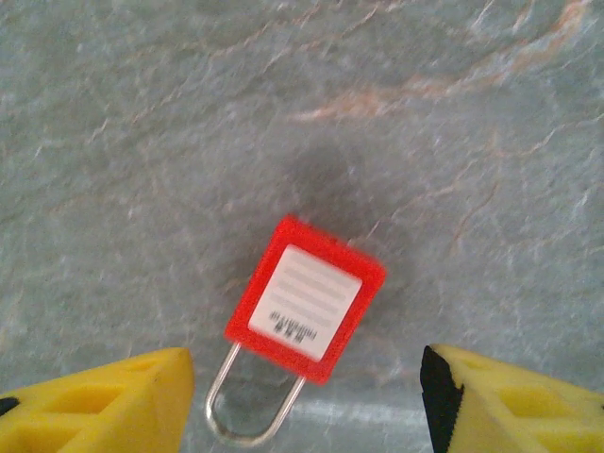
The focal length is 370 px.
The photo places the spot at (470, 138) at a depth of 12.9 cm.
The spot at (155, 217) has a depth from the camera of 14.1 cm.
The real-world distance between the spot at (273, 79) and the spot at (155, 217) is approximately 6.7 cm.
The distance between the lens and the spot at (42, 54) is 13.5 cm.
Along the camera's viewing axis, the spot at (273, 79) is 13.1 cm out.
